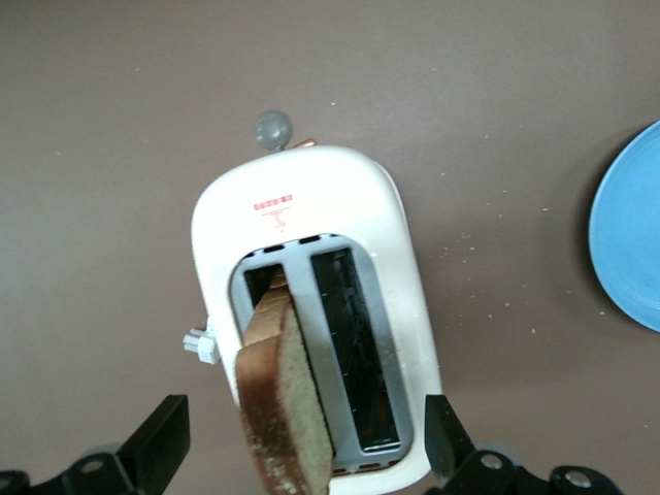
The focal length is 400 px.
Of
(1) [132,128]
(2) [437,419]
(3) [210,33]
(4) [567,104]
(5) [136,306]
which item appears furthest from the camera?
(5) [136,306]

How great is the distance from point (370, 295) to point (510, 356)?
23.0 centimetres

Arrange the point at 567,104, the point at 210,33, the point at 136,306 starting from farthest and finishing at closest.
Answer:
1. the point at 136,306
2. the point at 210,33
3. the point at 567,104

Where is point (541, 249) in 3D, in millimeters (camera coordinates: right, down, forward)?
(192, -3, 366)

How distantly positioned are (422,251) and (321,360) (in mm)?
178

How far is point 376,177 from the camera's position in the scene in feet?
0.744

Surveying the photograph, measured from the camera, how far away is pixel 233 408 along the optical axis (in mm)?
434

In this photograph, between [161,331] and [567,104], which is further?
[161,331]

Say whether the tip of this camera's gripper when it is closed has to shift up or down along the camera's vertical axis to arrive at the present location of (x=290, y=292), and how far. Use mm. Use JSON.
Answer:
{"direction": "up", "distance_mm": 38}

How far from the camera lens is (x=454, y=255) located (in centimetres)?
37.7

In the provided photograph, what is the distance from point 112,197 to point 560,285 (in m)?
0.449

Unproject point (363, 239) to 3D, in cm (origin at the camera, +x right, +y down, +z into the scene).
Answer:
(1.7, -0.7, 22.4)

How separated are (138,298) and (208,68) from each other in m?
0.247

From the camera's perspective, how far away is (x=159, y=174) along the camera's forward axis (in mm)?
400

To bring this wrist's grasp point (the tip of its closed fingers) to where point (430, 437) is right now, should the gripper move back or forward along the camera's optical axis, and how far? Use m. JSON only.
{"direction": "back", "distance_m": 0.025}

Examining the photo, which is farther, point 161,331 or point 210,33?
point 161,331

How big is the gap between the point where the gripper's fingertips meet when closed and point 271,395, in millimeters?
20

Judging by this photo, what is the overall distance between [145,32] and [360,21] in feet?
0.672

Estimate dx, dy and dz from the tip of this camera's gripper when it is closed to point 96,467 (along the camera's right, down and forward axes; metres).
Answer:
(-0.051, -0.006, -0.062)

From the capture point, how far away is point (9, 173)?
42.0cm

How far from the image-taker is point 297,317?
0.791 feet

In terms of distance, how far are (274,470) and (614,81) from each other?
0.392m

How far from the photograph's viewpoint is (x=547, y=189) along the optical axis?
35.7 centimetres

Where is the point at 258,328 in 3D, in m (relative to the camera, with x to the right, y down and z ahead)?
(-0.039, 0.039, 0.205)

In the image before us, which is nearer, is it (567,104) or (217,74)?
(567,104)

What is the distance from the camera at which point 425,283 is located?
38.5cm

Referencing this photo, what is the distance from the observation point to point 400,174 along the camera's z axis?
0.371 metres
